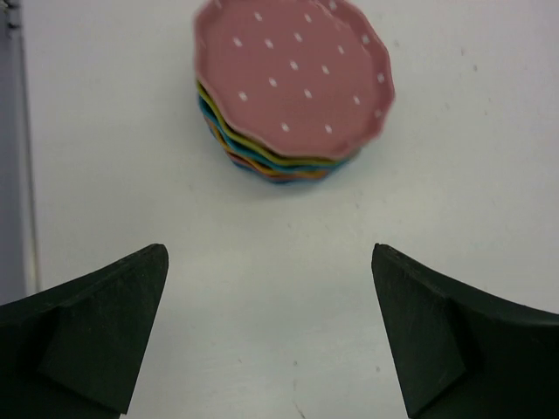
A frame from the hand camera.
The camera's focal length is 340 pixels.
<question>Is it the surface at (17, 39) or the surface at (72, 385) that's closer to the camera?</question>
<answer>the surface at (72, 385)</answer>
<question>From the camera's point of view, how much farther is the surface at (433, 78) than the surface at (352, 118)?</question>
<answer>4.0 inches</answer>
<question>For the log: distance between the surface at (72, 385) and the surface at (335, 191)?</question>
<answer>13.7 inches</answer>
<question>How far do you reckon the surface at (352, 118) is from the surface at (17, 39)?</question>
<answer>16.6 inches</answer>
